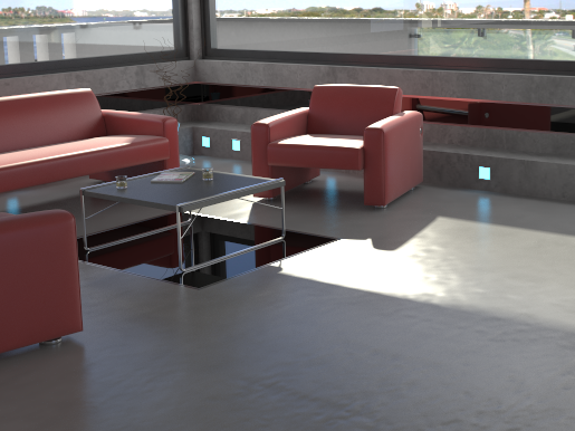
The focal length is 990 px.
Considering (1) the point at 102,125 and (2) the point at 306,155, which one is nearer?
(2) the point at 306,155

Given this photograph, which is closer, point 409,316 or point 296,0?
point 409,316

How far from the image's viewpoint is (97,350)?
5006 millimetres

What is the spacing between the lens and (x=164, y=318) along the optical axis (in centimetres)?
543

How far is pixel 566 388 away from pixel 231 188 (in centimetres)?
301

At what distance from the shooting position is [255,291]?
5843mm

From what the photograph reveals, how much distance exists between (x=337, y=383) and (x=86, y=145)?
419 cm

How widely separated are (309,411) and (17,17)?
20.6 feet

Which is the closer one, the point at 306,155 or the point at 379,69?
the point at 306,155

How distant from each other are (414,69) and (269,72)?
1768 millimetres

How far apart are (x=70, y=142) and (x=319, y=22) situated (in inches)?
116

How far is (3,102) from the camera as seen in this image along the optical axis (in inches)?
324

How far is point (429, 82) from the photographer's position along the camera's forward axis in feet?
29.6

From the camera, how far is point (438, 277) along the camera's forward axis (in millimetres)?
6005

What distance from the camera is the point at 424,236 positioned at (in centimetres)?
698

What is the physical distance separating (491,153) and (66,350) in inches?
182

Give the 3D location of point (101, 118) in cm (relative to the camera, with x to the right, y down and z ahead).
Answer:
(-166, -86, 888)

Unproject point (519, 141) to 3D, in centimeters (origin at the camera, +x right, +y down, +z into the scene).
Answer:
(203, -65, 854)

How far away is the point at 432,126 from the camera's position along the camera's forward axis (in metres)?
9.08

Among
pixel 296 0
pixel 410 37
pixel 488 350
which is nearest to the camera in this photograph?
pixel 488 350

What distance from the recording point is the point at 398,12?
931 cm

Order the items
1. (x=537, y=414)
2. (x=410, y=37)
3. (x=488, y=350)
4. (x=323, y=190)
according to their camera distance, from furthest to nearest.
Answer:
(x=410, y=37)
(x=323, y=190)
(x=488, y=350)
(x=537, y=414)

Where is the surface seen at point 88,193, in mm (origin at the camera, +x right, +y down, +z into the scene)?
(-1334, -149, 6743)
